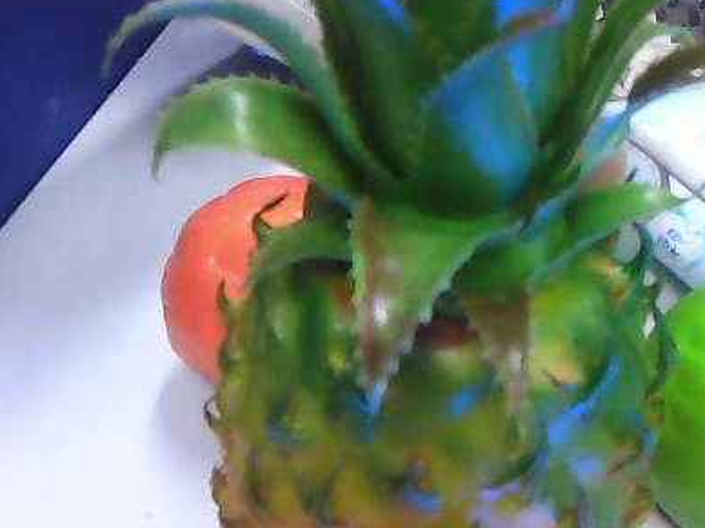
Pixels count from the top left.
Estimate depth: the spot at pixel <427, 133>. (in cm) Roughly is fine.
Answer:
12 centimetres
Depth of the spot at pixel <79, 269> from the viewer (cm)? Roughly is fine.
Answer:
36 centimetres
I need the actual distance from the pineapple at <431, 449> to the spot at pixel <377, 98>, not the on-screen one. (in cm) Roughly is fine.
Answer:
6 centimetres
